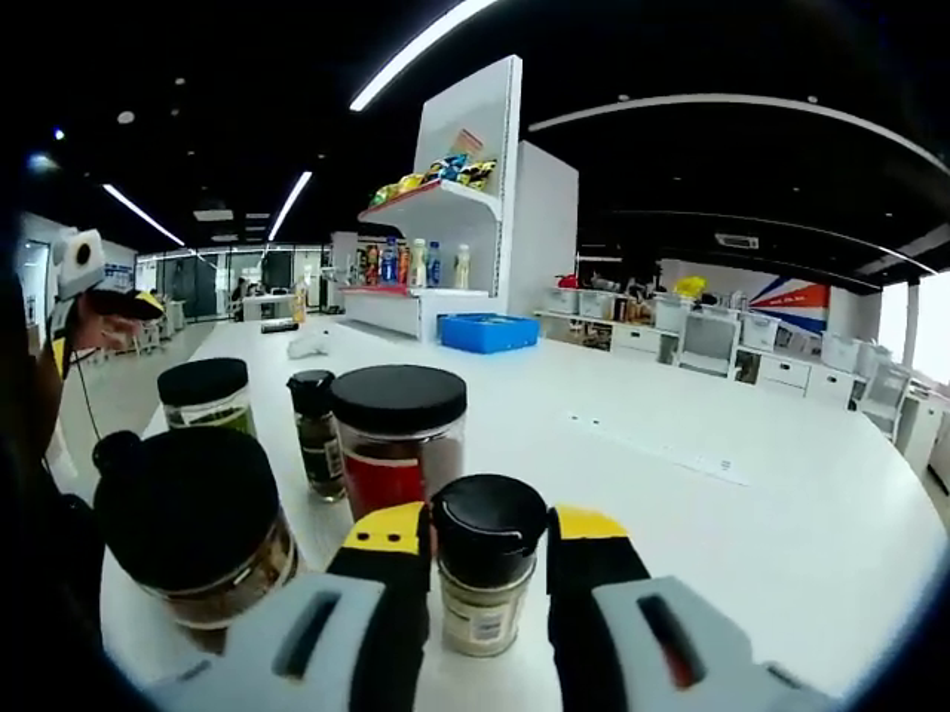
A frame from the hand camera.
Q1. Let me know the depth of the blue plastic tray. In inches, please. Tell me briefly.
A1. Maybe 34.1 inches.

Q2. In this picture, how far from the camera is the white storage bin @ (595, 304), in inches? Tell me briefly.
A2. Roughly 97.5 inches.

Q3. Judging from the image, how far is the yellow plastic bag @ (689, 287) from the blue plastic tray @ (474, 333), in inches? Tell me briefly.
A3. Somewhere around 72.3 inches.

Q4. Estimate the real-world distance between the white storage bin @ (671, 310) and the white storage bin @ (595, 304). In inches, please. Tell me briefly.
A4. Looks like 26.9 inches.

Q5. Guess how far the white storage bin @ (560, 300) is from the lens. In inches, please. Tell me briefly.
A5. Looks like 107.5 inches.

